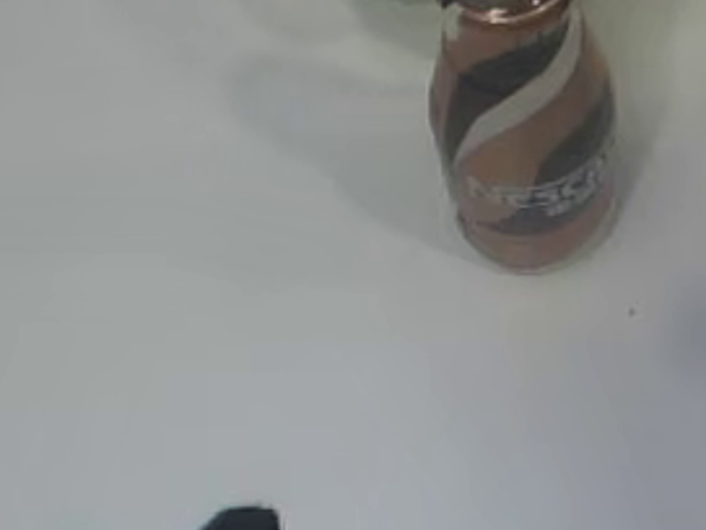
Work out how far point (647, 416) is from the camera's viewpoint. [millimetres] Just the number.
407
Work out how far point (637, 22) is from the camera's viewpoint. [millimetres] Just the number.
471
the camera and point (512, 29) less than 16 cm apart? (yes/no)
no
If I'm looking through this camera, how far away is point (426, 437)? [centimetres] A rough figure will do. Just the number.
42
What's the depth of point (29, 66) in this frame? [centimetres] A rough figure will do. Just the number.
51
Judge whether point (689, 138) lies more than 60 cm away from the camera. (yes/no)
no
